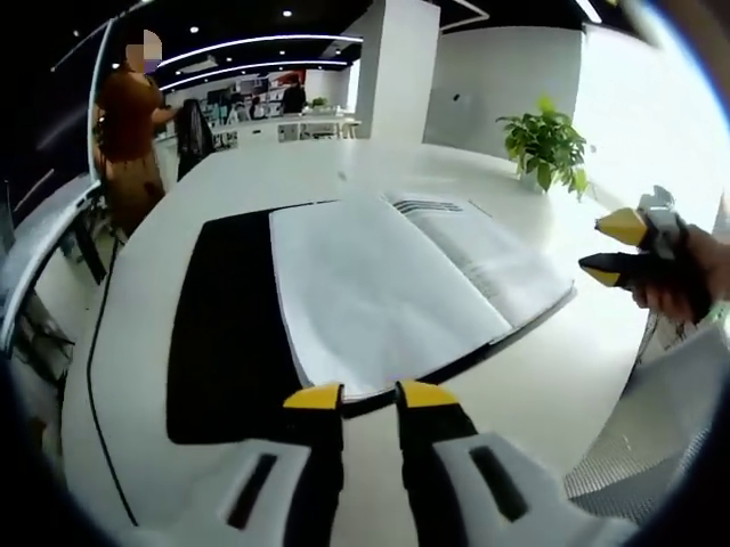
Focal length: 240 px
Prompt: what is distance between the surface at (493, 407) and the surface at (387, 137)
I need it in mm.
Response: Best guess: 3057 mm.

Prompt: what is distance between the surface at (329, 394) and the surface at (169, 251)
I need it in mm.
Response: Best guess: 321 mm.

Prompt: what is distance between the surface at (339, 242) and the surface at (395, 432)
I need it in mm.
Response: Best guess: 214 mm.

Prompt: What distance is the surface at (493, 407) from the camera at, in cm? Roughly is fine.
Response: 14 cm or so.

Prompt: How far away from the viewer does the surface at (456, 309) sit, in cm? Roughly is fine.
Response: Its depth is about 21 cm.

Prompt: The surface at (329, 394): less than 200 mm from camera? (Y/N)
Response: Y

